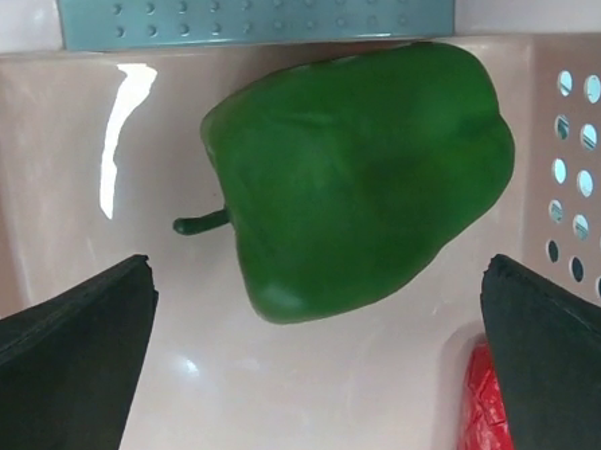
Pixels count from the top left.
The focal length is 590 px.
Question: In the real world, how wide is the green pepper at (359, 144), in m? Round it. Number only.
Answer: 0.07

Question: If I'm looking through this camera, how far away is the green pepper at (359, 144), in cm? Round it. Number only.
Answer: 15

